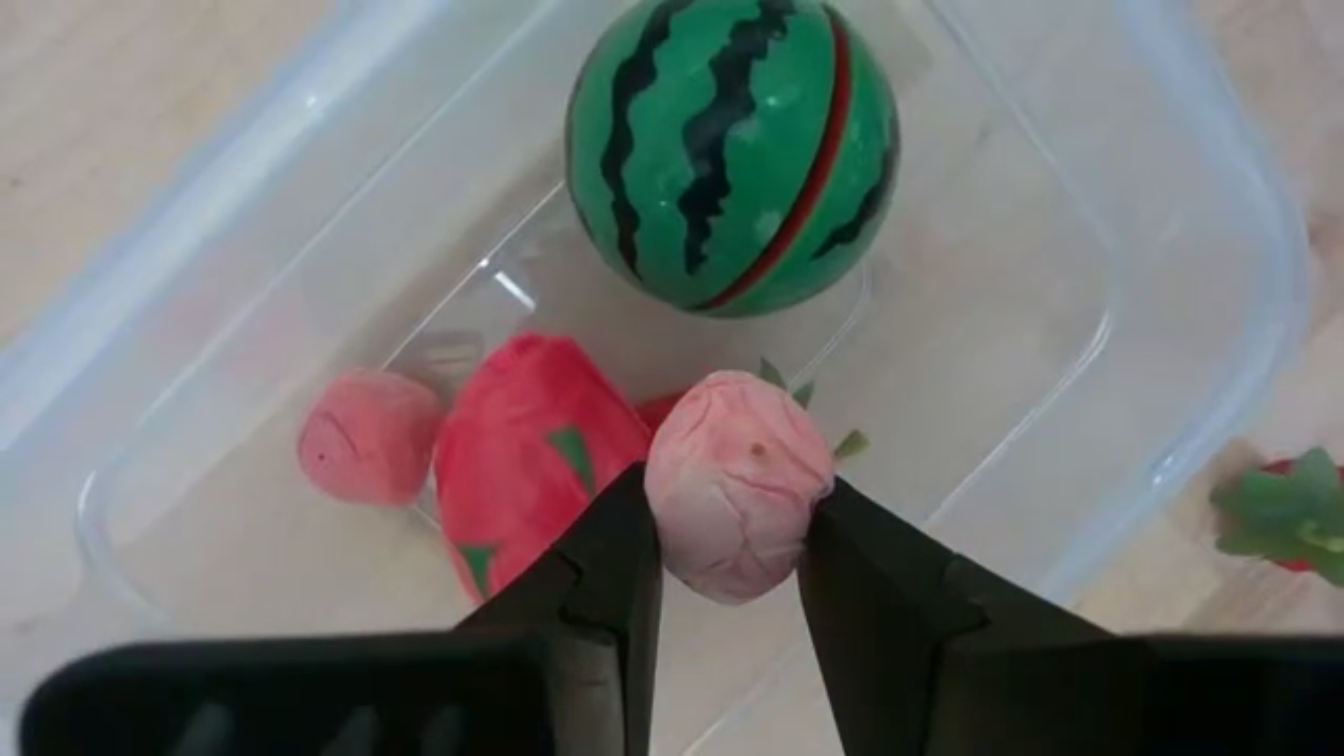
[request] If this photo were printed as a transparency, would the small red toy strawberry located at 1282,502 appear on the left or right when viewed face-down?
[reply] Left.
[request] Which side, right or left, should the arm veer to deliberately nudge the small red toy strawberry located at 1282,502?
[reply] Right.
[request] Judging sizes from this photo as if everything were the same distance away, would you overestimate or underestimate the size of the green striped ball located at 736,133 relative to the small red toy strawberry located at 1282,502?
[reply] Overestimate.
